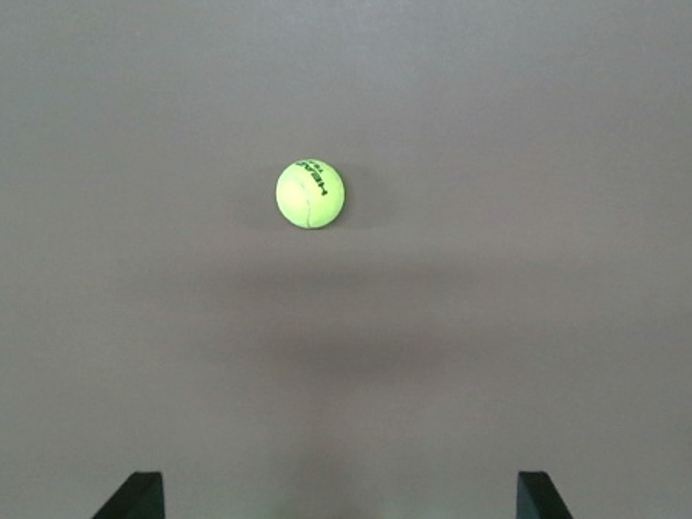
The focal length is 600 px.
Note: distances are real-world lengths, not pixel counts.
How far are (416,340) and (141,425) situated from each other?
332 millimetres

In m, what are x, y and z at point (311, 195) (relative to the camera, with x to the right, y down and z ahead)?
(-0.032, -0.060, 0.565)

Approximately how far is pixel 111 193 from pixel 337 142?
240mm

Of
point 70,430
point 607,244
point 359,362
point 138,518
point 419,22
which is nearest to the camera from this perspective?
point 138,518

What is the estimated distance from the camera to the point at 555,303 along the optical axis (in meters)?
0.63

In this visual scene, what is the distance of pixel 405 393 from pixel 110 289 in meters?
0.34

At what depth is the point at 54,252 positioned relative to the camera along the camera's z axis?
2.143 ft

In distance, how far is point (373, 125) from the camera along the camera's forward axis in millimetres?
597

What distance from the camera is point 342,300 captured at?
2.123 feet

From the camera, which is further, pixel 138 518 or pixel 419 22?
pixel 419 22

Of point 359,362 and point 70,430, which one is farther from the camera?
point 70,430

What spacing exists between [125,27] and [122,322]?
30.6 cm

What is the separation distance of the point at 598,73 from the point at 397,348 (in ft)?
1.15

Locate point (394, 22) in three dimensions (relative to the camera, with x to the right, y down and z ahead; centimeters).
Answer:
(4.7, -22.8, 57.0)

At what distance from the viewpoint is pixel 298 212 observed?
1.883ft

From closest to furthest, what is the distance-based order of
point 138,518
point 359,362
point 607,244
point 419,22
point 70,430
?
point 138,518 < point 419,22 < point 607,244 < point 359,362 < point 70,430

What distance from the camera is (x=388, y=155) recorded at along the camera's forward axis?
0.60 metres

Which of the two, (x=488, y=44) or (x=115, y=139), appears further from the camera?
(x=115, y=139)

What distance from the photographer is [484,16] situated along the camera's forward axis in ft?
1.85

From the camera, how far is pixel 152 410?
695 millimetres

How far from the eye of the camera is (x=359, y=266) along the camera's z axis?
63.6cm

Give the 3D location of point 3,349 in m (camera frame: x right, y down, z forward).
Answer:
(-0.381, 0.101, 0.687)

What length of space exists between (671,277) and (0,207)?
71.2 cm
